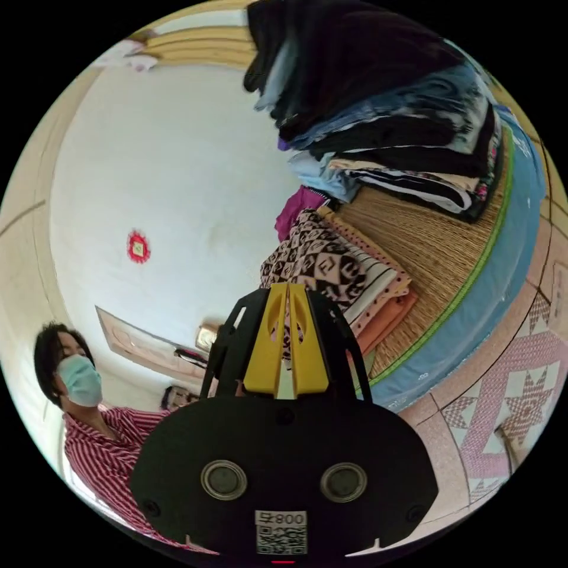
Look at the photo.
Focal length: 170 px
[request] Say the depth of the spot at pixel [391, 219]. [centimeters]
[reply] Approximately 42.9 cm.
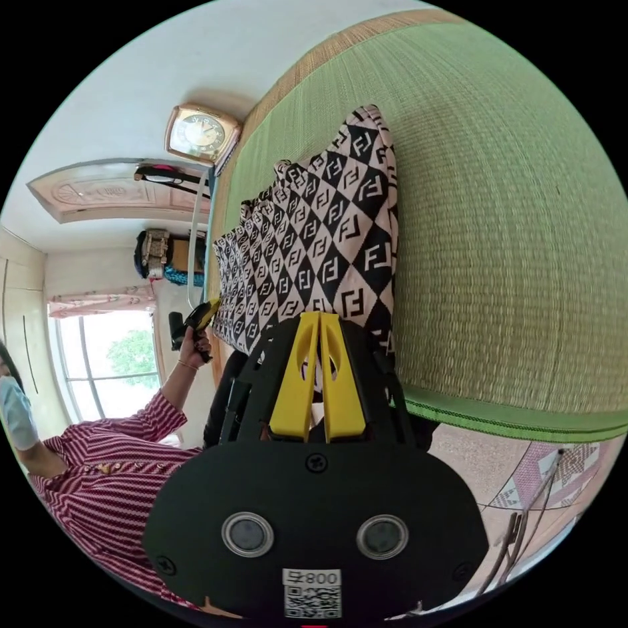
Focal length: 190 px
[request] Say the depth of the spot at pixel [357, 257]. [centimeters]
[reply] Approximately 16.6 cm.
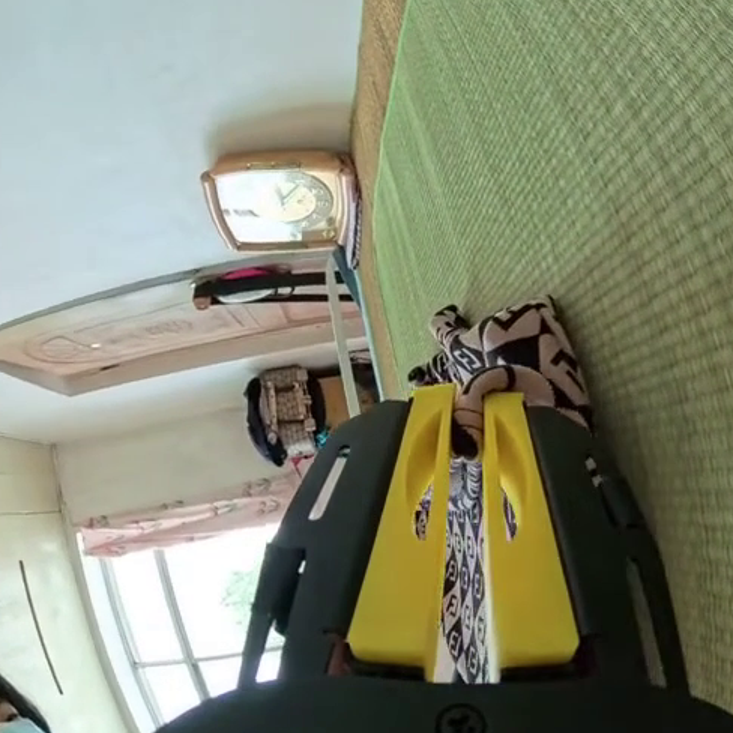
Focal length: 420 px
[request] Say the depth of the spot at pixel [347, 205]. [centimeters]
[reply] Approximately 111.6 cm.
